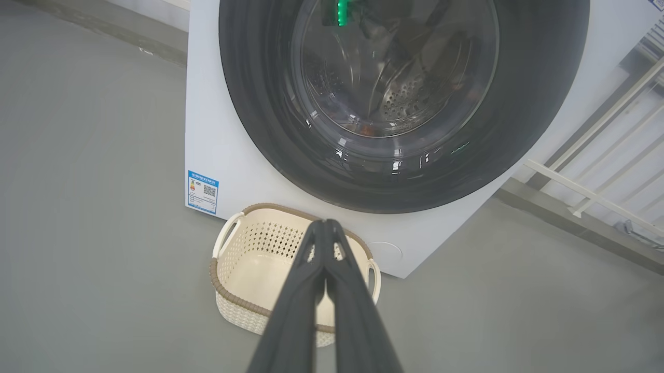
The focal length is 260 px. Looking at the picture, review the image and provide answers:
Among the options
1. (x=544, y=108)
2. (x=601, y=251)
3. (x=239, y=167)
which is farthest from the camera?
(x=601, y=251)

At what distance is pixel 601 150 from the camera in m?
1.049

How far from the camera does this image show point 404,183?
0.423 meters

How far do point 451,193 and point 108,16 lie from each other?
124.4cm

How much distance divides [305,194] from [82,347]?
411 millimetres

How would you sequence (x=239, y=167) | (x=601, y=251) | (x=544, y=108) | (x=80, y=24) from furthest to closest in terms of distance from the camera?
(x=601, y=251) → (x=80, y=24) → (x=239, y=167) → (x=544, y=108)

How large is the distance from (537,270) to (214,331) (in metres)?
1.085

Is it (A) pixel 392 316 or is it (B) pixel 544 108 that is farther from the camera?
(A) pixel 392 316

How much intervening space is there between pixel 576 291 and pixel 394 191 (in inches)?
39.12

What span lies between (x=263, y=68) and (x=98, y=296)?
1.480 ft

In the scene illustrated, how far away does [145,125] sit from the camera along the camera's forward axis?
2.275ft

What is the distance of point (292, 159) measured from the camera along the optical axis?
42.5 cm

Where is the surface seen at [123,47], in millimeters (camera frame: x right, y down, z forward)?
(-731, -467, 848)

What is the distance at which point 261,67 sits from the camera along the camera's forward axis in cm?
35.5

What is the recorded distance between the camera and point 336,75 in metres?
0.398

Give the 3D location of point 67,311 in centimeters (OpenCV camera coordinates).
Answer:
(-40.6, 20.1, 36.2)

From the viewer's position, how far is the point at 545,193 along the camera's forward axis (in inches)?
47.75

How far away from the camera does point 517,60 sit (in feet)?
1.032

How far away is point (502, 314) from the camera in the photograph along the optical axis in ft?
2.241

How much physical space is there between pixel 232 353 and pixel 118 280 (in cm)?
23.6

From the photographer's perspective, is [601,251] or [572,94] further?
[601,251]

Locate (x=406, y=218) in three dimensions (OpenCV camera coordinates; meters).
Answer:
(0.156, 0.080, 0.521)

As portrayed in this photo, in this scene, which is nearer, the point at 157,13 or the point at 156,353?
the point at 156,353
